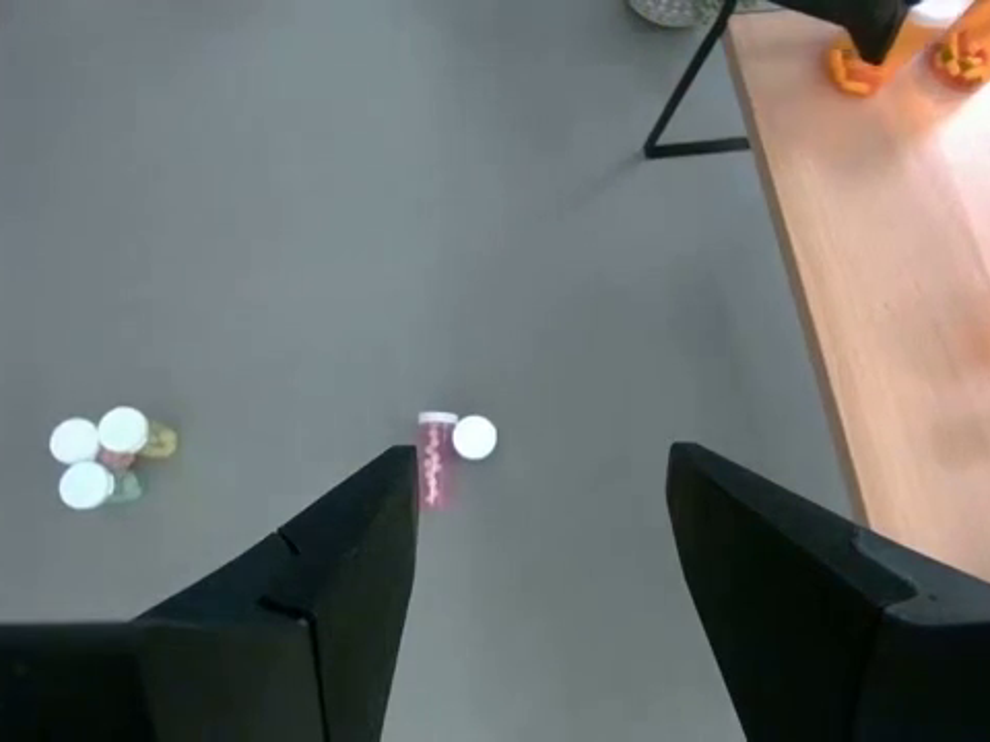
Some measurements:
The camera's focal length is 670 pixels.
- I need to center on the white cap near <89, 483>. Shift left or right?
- Left.
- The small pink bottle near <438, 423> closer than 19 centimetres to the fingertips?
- No.
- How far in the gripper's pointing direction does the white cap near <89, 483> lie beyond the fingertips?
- 9.4 inches.
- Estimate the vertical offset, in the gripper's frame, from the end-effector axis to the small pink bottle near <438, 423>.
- Down: 5.4 inches.
